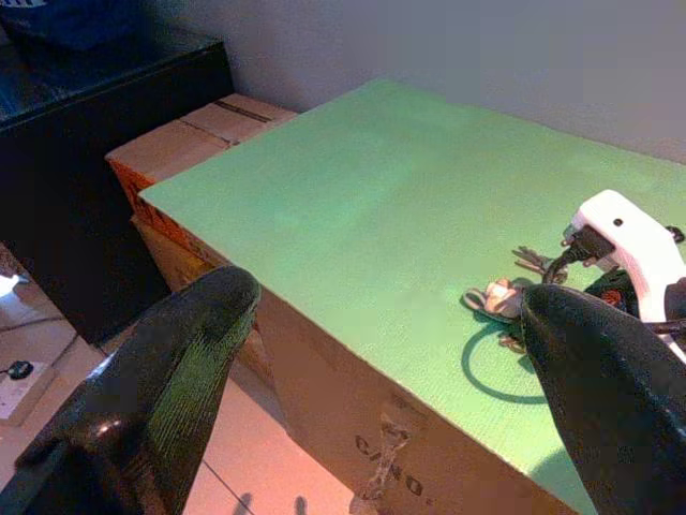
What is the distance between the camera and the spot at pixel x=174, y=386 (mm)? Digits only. 64
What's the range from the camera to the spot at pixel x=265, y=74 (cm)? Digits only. 84.4
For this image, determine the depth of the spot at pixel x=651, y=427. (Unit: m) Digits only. 0.060
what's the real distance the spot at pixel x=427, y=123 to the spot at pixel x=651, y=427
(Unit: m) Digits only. 0.577
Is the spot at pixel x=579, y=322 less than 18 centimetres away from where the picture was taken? yes
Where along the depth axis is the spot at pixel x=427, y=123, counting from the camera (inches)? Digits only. 23.3
